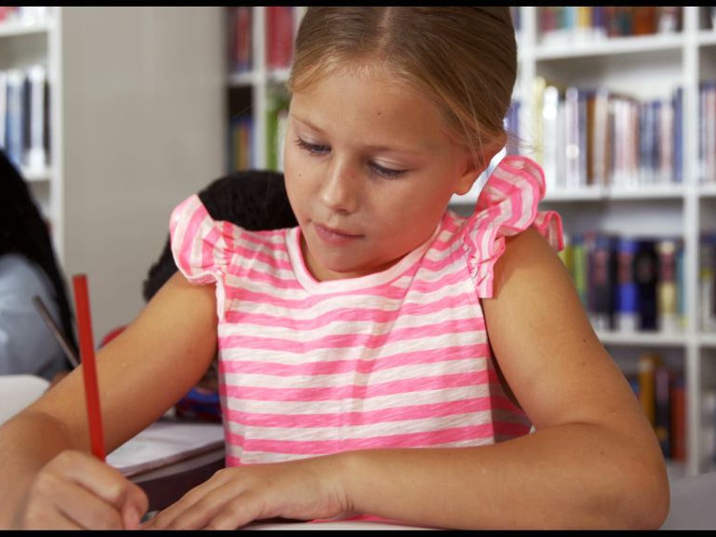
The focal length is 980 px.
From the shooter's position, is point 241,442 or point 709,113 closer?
point 241,442

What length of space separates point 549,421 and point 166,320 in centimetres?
34

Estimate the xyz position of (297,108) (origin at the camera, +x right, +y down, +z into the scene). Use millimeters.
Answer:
(-48, -127, 772)

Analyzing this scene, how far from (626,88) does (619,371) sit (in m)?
2.09

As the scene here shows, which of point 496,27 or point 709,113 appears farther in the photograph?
point 709,113

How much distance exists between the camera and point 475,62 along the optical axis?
798 mm

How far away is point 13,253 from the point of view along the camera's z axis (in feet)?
5.50

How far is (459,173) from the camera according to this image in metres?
0.83

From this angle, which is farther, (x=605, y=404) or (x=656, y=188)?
(x=656, y=188)

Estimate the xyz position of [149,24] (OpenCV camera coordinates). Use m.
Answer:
(-0.56, -0.65, 2.60)

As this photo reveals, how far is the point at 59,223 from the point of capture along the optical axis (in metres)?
2.39

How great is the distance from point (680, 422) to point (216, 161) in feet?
4.77

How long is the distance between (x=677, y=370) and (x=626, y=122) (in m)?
0.67

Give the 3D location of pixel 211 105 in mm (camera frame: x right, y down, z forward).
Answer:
(-425, -474, 2817)

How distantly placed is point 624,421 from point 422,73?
30cm

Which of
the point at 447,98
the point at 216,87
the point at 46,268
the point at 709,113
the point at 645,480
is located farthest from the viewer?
the point at 216,87

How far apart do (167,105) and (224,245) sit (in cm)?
189

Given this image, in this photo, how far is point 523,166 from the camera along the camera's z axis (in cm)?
88

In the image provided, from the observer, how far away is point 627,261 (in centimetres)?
249

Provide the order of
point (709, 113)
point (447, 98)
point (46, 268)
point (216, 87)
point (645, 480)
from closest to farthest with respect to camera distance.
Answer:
point (645, 480) → point (447, 98) → point (46, 268) → point (709, 113) → point (216, 87)

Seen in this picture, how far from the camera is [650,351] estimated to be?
2.67 metres

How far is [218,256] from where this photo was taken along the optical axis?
0.86m

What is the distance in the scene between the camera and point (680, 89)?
2.42 metres
